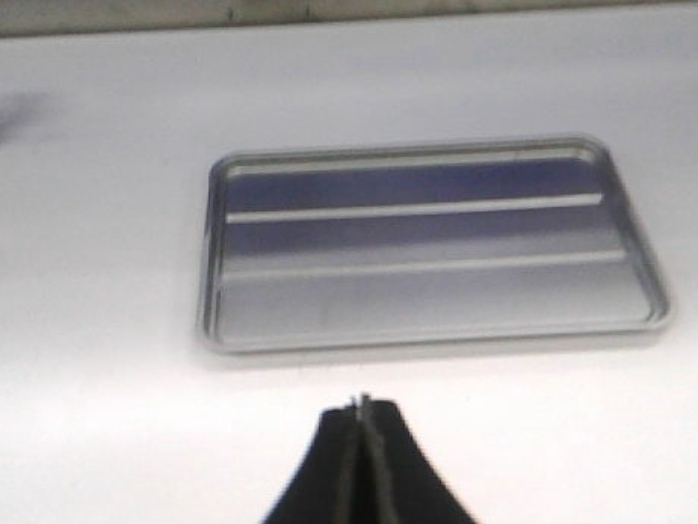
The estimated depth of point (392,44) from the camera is 54.1 cm.
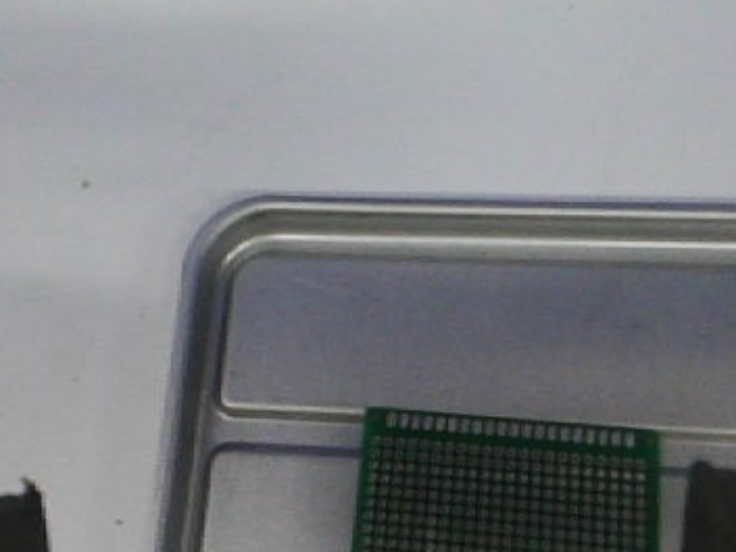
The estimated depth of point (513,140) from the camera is 24.3 cm.
